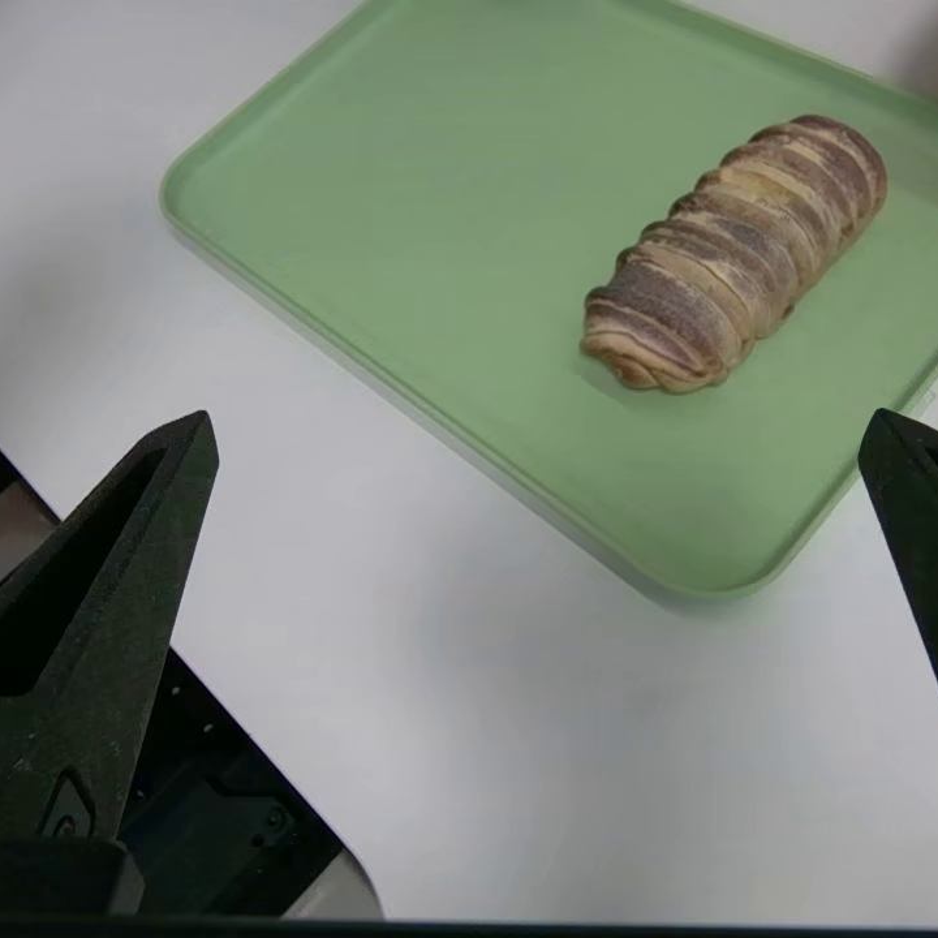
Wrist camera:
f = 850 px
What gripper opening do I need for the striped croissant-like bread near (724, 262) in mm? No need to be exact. 65
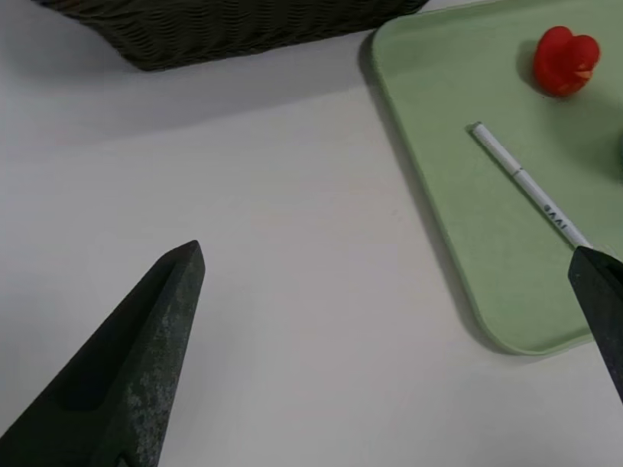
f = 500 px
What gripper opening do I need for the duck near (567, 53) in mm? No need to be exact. 43
